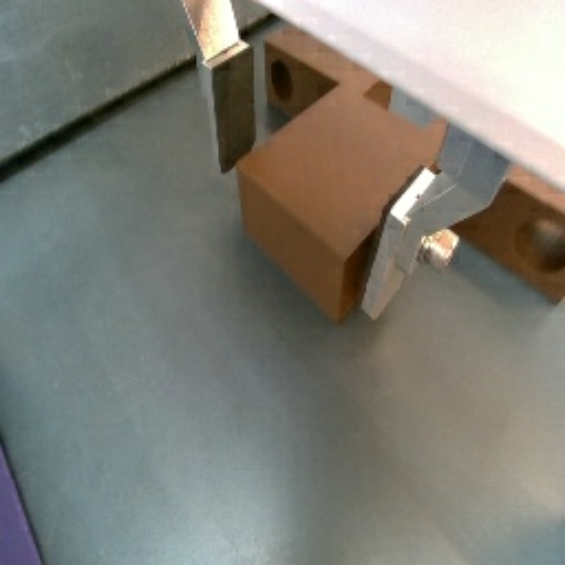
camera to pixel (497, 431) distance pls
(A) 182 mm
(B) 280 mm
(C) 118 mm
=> C
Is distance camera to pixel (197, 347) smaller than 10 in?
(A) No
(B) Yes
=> B
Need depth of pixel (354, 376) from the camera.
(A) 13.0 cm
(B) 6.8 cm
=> A
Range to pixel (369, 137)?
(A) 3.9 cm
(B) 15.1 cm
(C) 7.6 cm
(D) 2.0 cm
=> B
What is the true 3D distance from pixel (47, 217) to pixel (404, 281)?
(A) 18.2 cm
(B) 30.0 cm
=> A
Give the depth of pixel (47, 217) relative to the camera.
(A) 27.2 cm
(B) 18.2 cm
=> B
